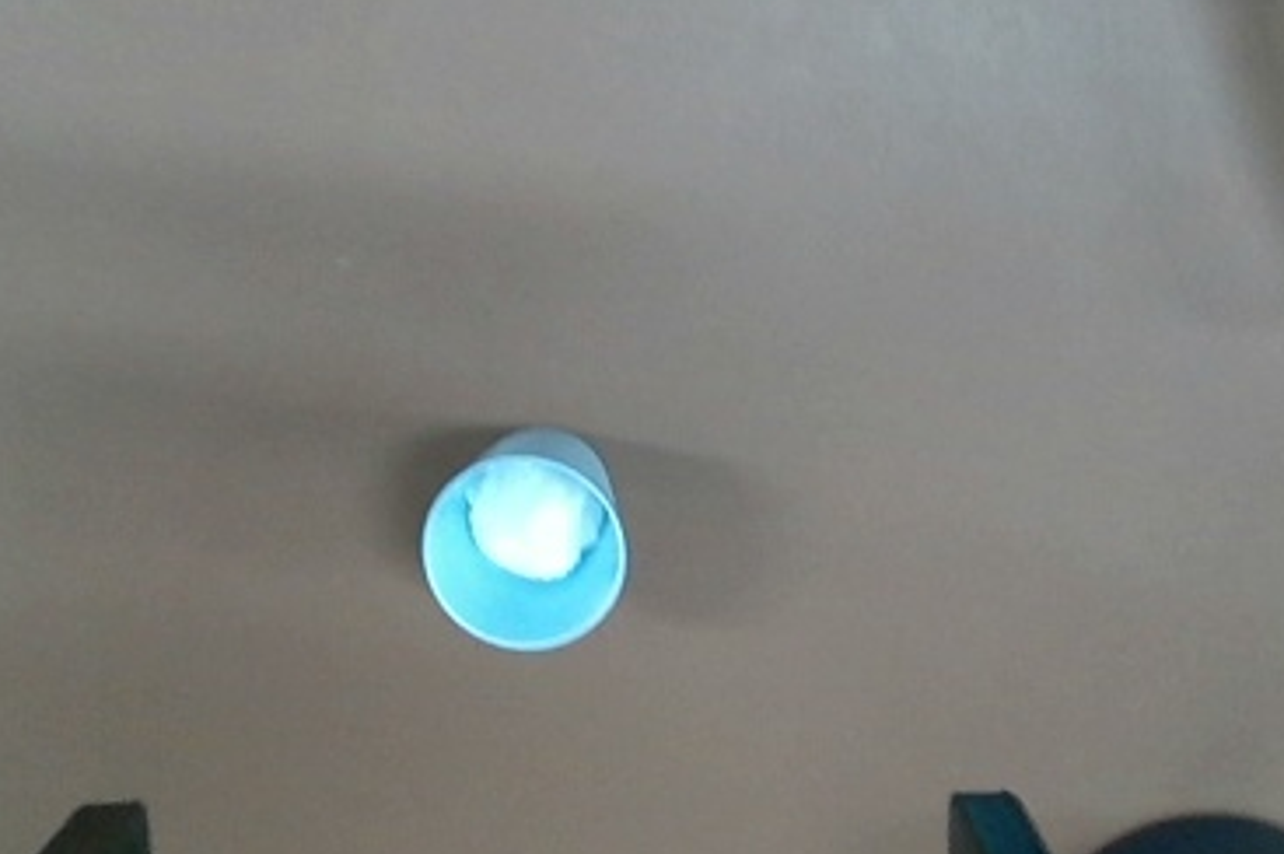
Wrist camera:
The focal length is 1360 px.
Q: How wide is the cup at [523, 551], for grasping purposes?
(A) 3 centimetres
(B) 5 centimetres
(C) 8 centimetres
(D) 13 centimetres
A: C
Q: Please report the distance between the lens and the cup at [523, 551].
(A) 205 centimetres
(B) 133 centimetres
(C) 87 centimetres
(D) 56 centimetres
A: D
